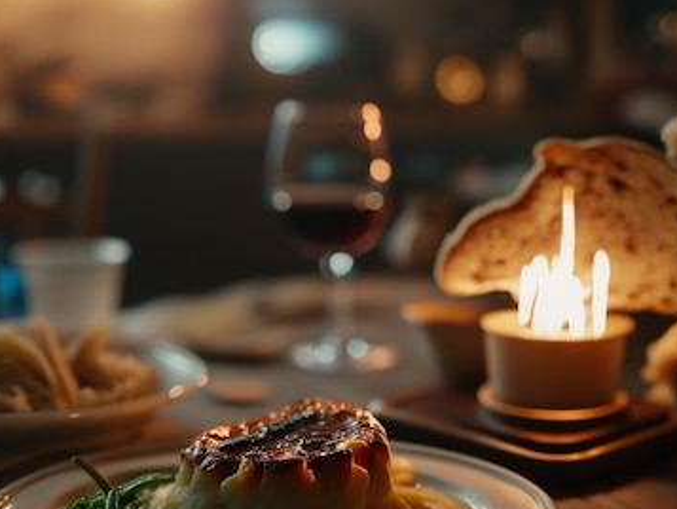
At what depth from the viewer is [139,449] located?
997 millimetres

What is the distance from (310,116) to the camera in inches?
63.9

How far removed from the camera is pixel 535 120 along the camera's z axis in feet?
13.4

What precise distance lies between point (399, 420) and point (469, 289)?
0.55 ft

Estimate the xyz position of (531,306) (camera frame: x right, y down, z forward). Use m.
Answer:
(0.18, 0.05, 1.10)

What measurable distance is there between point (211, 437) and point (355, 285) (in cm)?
127

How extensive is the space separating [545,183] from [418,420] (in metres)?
0.27

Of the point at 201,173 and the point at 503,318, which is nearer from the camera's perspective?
the point at 503,318

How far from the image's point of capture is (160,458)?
0.99m

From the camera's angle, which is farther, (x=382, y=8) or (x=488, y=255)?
(x=382, y=8)

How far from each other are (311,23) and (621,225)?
2.92m

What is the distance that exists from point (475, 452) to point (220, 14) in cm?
301

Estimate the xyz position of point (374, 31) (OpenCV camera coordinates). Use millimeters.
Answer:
(123, -761, 4102)

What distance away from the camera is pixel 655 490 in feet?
3.36

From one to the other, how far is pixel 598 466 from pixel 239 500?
0.40m

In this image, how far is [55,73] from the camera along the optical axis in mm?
3636

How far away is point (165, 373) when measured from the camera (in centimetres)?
131

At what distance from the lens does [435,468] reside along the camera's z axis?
3.13 ft

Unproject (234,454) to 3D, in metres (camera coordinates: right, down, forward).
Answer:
(-0.07, 0.14, 0.81)

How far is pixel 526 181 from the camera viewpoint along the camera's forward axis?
47.5 inches

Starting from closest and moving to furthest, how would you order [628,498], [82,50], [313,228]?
[628,498], [313,228], [82,50]

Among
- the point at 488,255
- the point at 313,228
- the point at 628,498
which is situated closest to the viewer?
the point at 628,498

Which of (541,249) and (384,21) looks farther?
(384,21)
